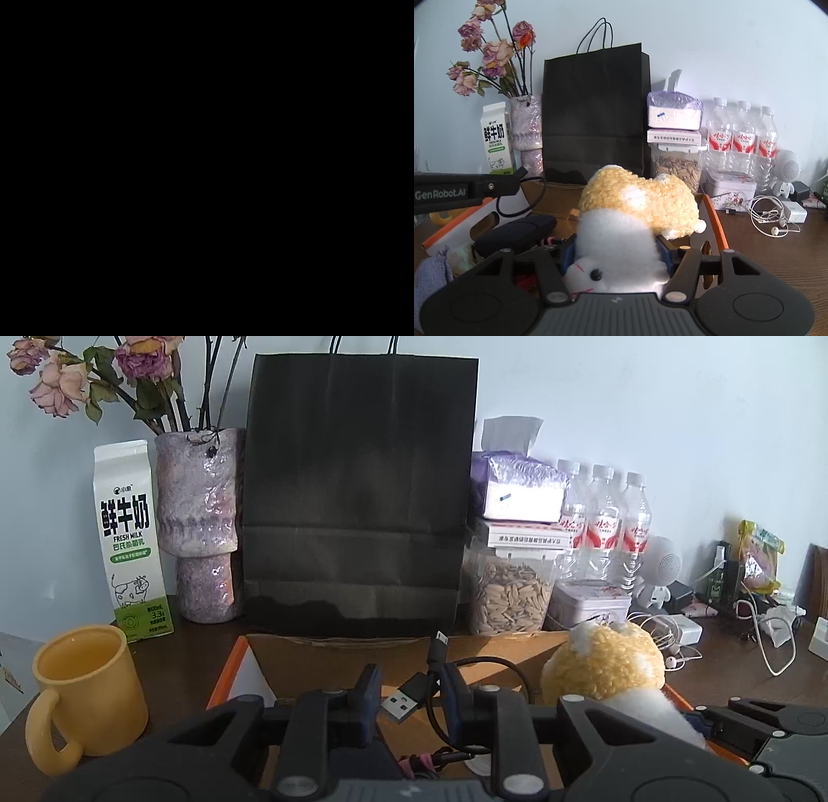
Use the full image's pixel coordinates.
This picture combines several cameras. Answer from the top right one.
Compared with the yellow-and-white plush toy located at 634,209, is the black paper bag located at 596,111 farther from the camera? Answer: yes
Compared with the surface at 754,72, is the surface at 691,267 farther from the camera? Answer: no
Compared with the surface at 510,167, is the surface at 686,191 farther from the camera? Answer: no
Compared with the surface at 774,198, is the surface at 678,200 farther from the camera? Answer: no
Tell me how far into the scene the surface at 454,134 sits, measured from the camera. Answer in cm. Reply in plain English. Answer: Maybe 75.8 cm.
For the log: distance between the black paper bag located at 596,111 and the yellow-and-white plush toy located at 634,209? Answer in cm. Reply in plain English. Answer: approx 34.3 cm
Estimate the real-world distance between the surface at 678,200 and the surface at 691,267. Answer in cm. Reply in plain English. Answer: Close to 7.4 cm.
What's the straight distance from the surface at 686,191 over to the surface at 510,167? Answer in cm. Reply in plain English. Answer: Straight line: 49.4 cm.
